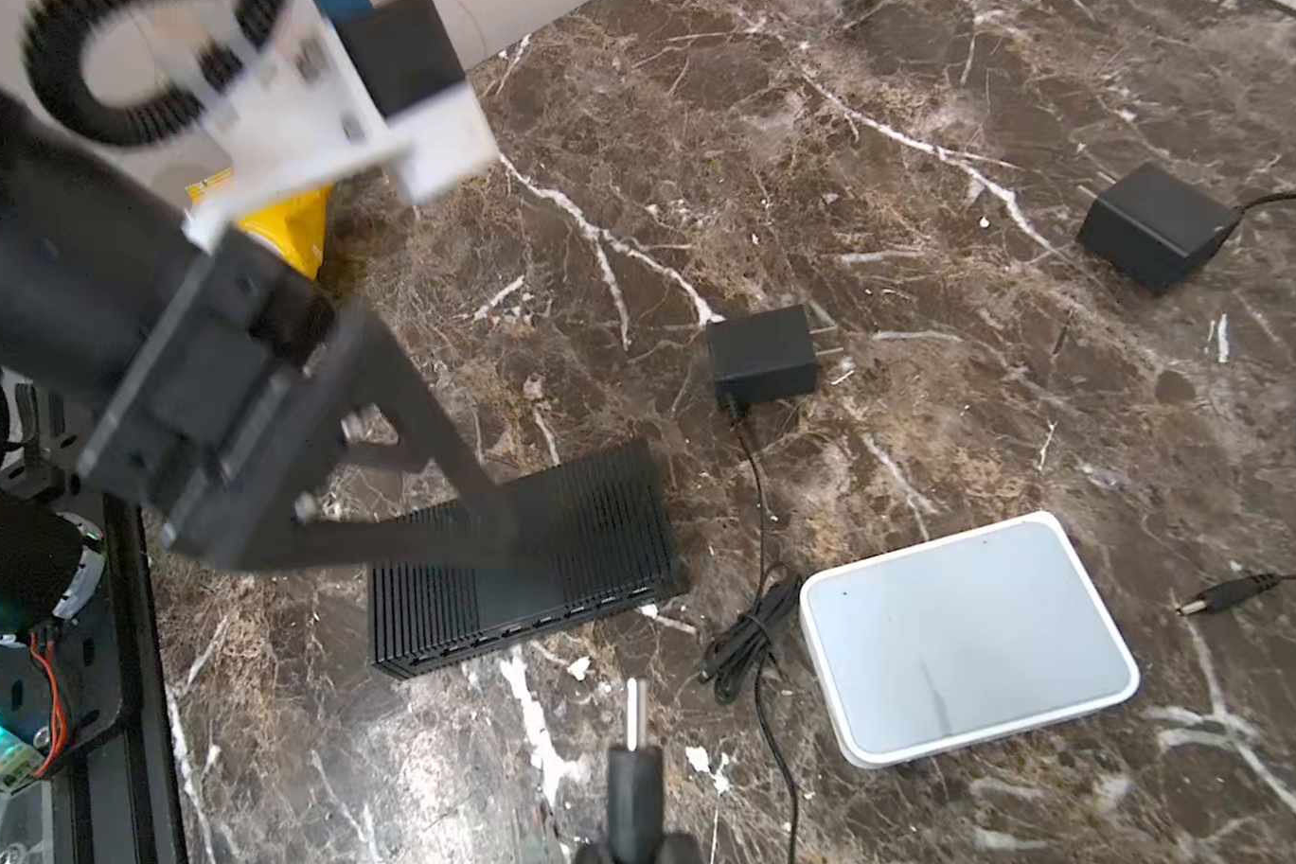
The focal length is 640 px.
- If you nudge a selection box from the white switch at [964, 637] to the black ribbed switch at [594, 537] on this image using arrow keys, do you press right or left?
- left
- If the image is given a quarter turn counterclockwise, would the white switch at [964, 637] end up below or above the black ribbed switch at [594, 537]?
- above
